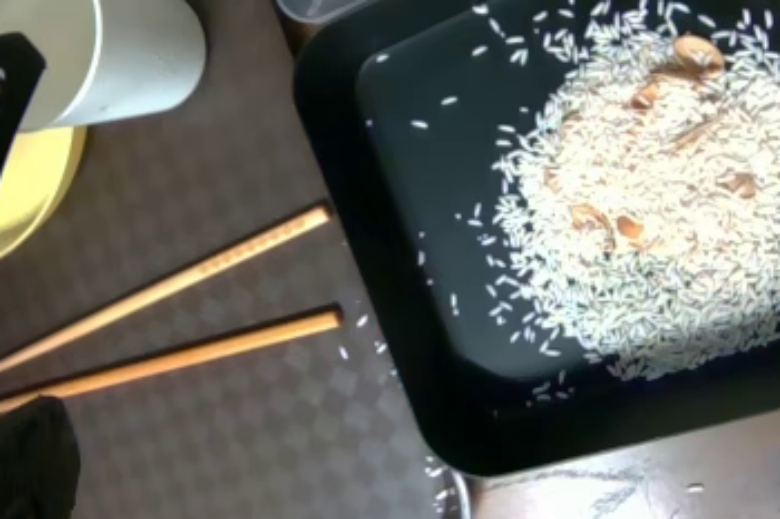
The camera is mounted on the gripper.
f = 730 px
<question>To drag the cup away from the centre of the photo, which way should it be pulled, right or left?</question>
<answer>Left</answer>
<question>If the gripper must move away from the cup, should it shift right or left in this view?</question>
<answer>Right</answer>
